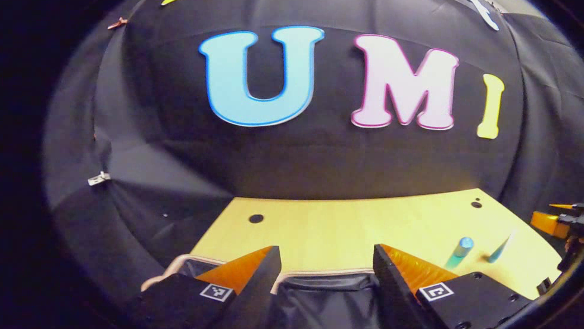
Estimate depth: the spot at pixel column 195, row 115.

24.0 inches.

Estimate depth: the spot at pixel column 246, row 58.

19.2 inches.

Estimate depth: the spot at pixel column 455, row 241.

15.8 inches.

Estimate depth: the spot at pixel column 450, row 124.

19.4 inches.

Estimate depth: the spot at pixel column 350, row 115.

21.7 inches.

